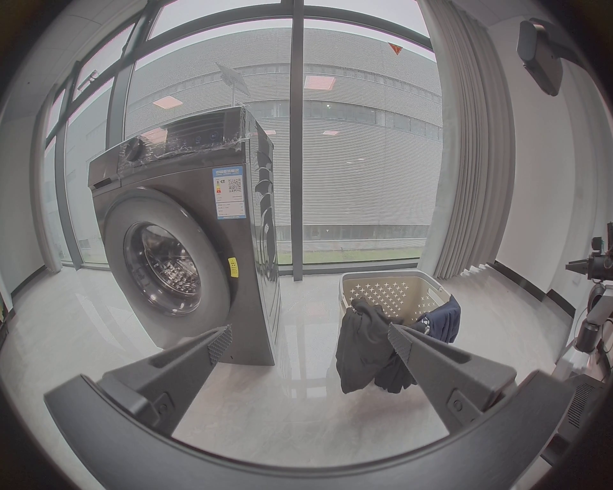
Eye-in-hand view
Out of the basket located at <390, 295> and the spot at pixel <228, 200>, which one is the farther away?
It's the basket located at <390, 295>.
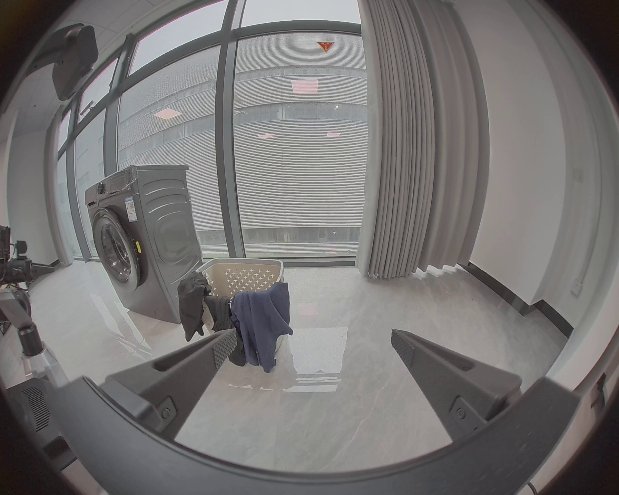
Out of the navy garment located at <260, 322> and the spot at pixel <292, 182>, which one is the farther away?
It's the spot at pixel <292, 182>.
